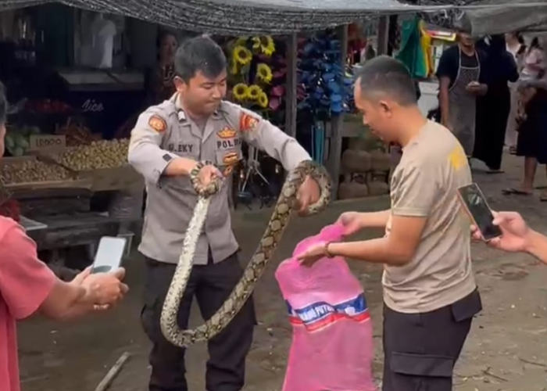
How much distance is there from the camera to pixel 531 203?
1084 cm

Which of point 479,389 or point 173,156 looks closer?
point 173,156

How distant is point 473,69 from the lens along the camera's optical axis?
10.8 meters

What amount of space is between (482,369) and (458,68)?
572cm

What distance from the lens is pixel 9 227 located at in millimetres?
2385

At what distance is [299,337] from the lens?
428 cm

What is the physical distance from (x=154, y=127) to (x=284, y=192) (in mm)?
670

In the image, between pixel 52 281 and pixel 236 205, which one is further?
pixel 236 205

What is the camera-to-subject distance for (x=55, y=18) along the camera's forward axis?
29.4 feet

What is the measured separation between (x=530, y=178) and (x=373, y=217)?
25.1 ft

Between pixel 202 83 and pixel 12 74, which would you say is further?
pixel 12 74

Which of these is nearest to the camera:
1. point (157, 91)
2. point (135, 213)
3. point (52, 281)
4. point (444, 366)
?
point (52, 281)

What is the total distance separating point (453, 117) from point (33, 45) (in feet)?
16.0

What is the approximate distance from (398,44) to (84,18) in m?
4.32

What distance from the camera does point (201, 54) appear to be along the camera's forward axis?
4082 millimetres

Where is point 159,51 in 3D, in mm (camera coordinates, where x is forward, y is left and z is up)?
(9383, 1147, 1454)

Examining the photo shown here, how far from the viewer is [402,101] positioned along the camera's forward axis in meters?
3.56

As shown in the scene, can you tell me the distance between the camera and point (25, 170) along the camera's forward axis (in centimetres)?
734

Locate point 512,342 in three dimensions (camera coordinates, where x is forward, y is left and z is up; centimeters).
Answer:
(626, -161, -99)

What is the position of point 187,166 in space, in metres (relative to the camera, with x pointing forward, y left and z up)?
(3.77, 0.35, 0.12)

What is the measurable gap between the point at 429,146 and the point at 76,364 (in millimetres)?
3079

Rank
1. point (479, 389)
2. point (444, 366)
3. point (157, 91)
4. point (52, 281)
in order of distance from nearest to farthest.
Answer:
point (52, 281) → point (444, 366) → point (479, 389) → point (157, 91)

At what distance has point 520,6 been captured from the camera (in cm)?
823
